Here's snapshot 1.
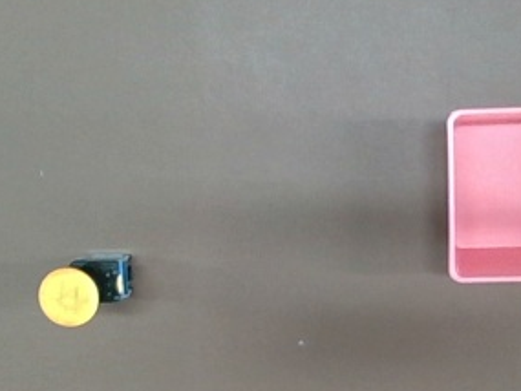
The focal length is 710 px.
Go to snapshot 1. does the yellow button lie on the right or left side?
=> left
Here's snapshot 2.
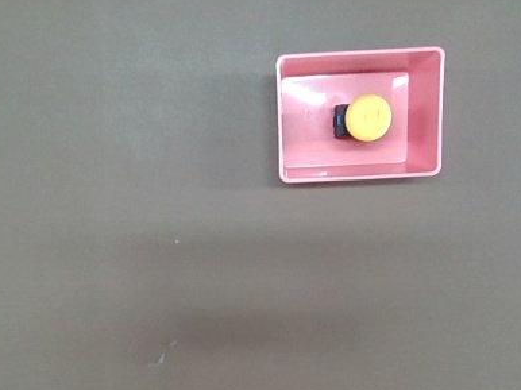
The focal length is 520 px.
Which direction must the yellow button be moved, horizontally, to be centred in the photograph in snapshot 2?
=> left
